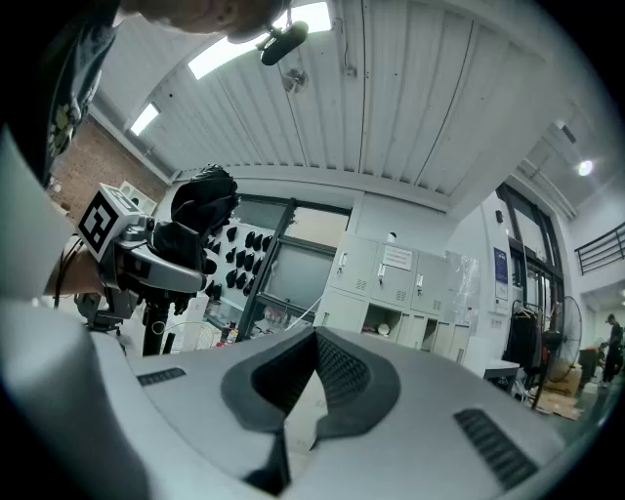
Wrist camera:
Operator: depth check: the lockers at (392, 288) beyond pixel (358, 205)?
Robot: No.
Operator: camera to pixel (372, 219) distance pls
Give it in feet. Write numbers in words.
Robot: Five feet.
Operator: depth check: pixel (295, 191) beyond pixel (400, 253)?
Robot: Yes.
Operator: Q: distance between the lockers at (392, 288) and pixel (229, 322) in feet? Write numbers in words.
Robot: Six feet.
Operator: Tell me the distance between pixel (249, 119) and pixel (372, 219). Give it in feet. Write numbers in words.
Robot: Six feet.
